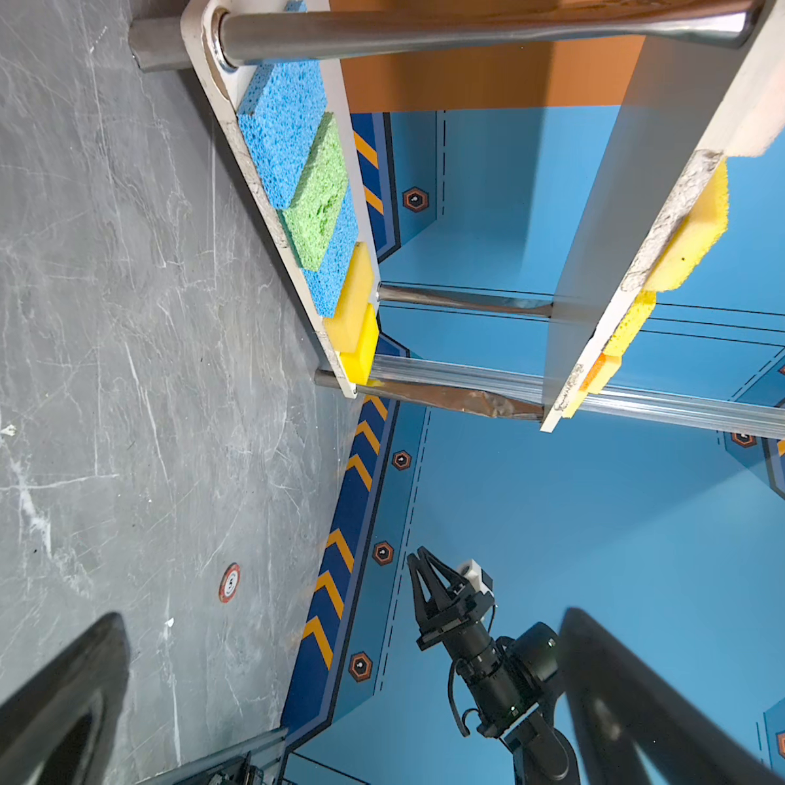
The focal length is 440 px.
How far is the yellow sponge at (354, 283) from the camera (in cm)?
50.1
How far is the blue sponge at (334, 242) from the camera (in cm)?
46.5
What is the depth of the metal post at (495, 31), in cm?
21.8
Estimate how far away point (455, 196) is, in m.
0.69
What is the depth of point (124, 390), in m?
0.32
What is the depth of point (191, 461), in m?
0.41
